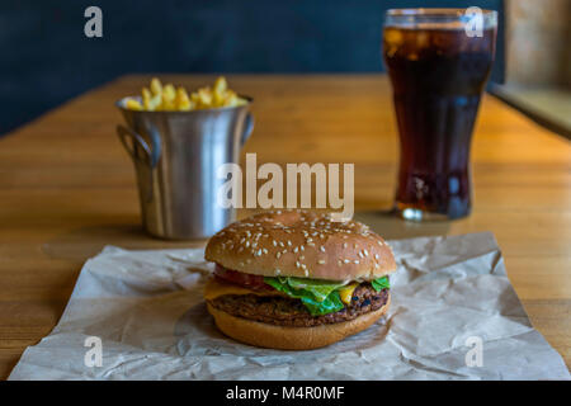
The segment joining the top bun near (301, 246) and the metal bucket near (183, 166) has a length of 16.2 centimetres.
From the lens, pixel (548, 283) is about 68.3 centimetres away.
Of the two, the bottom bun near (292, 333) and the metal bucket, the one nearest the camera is the bottom bun.
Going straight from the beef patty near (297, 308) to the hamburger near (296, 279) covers 1.7 centimetres.
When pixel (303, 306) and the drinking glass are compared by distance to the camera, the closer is pixel (303, 306).
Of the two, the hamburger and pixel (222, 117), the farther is pixel (222, 117).
